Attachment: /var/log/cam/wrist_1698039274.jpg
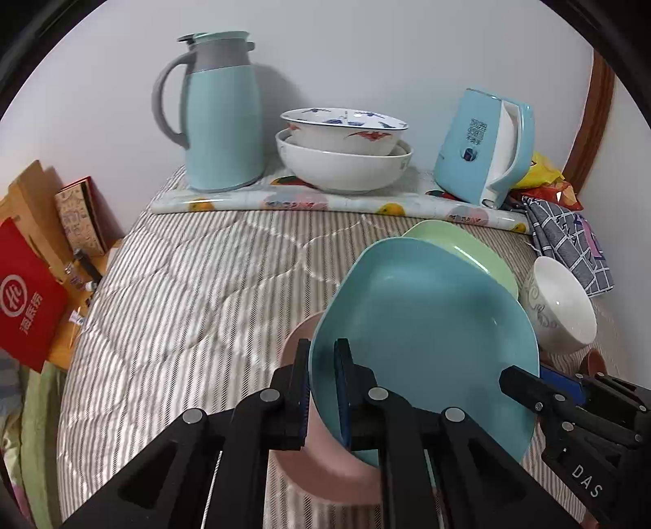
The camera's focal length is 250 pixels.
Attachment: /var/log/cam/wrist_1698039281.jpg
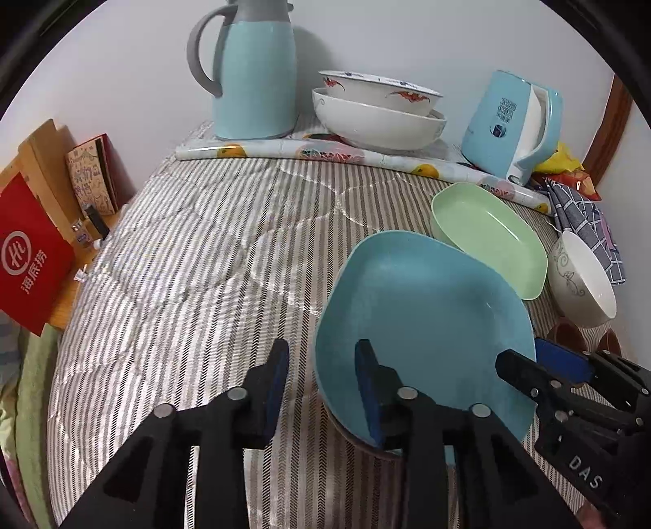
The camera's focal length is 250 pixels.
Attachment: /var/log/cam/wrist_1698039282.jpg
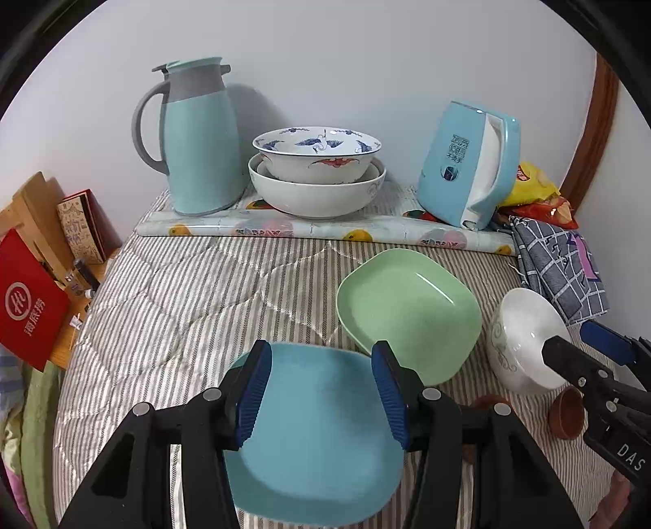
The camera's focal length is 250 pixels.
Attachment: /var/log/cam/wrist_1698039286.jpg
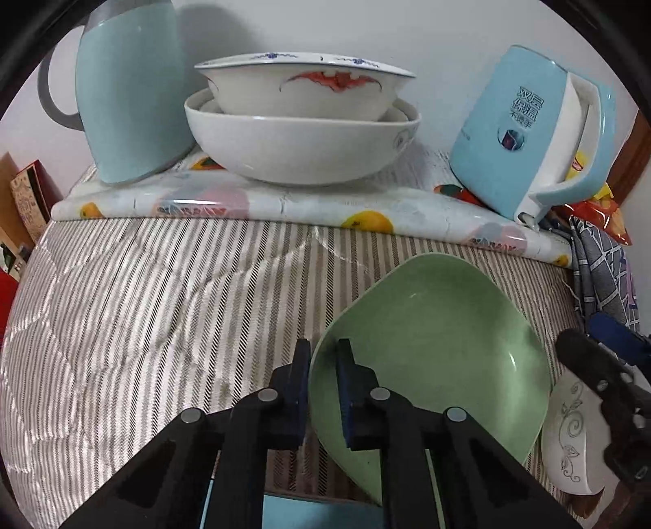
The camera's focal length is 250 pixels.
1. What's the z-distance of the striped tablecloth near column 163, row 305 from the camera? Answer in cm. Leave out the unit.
13.6
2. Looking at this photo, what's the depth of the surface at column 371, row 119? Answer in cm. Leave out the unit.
14.4
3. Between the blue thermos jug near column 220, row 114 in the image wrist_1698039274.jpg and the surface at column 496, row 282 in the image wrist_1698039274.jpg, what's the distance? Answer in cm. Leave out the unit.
35.2
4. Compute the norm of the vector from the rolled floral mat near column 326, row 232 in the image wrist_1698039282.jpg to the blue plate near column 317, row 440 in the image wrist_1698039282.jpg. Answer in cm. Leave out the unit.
23.8
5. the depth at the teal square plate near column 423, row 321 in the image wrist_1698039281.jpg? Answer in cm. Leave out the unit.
15.5
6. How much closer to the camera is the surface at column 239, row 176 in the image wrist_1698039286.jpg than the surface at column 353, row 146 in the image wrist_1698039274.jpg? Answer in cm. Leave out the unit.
8.4
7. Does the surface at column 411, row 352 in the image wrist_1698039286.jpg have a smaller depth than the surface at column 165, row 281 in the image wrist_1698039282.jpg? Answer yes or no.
yes
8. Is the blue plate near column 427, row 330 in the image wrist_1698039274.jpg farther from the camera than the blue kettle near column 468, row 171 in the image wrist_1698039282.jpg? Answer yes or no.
no
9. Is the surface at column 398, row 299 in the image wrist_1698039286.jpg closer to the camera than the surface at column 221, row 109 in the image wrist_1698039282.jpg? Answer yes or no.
yes
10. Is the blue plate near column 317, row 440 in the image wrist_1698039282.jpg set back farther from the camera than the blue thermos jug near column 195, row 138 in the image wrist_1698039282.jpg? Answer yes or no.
no
